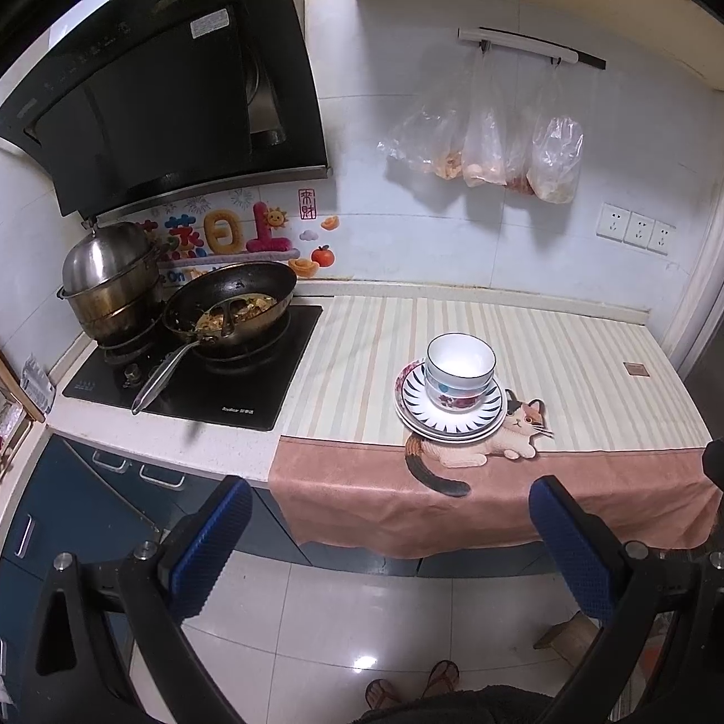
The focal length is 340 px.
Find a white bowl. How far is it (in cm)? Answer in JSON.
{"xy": [459, 360], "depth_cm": 53.7}
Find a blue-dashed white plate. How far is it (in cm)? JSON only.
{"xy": [468, 426], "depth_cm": 55.3}
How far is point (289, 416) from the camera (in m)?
0.60
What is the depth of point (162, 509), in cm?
80.5
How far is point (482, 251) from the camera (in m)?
0.79
